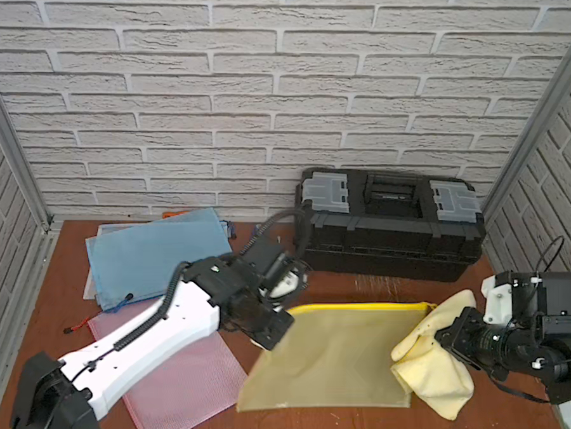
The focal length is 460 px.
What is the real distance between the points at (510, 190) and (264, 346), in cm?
83.4
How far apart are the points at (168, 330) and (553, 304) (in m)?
0.432
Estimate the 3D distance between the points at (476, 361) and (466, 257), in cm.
46.1
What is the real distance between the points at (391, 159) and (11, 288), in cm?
97.5
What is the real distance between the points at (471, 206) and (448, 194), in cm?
6.0
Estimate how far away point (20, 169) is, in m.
1.110
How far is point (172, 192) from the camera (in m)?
1.211
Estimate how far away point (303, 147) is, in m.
1.099
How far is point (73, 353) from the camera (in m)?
0.477
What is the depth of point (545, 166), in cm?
102.5
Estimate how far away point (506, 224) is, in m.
1.176
